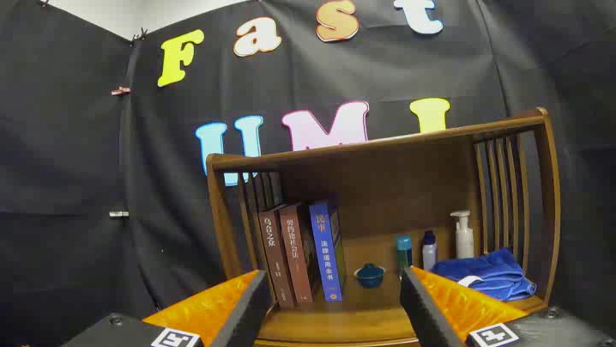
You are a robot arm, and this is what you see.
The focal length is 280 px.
Question: Could you check which is nearer to the camera, the blue cloth @ (492, 273) or the slatted wooden rail @ (509, 196)?
Answer: The blue cloth.

Question: How far is the countertop @ (337, 323) away from the pump bottle @ (462, 234)?
Answer: 37.6 cm.

Question: What's the range from the camera to the white bottle @ (429, 251)?
Answer: 61.6 cm.

Question: Let me know the depth of the wooden cabinet @ (380, 342).
Answer: 39.5 cm.

